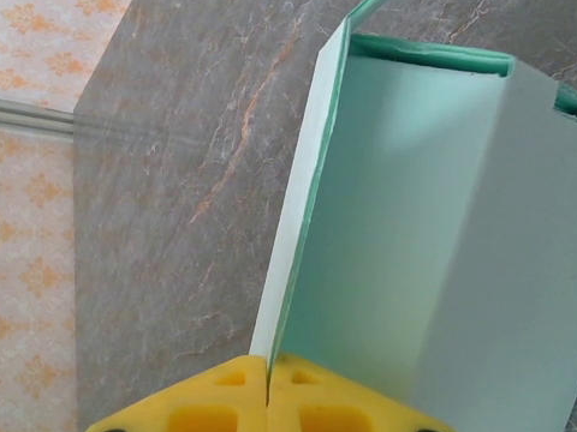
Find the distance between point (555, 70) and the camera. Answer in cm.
16.8

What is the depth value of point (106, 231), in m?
0.555

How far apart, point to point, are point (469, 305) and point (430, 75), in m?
0.048

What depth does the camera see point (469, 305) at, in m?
0.101

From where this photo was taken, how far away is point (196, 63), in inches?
15.5

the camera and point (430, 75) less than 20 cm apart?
Yes.

